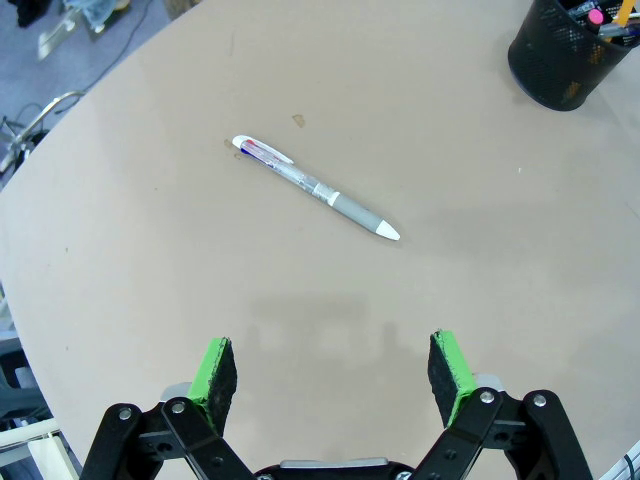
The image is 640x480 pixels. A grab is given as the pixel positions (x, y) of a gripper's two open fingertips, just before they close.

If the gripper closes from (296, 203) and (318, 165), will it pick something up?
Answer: Yes

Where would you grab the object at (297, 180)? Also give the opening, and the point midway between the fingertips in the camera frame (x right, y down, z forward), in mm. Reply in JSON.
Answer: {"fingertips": [[298, 205], [325, 165]], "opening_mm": 34, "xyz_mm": [-5, -42, 254]}

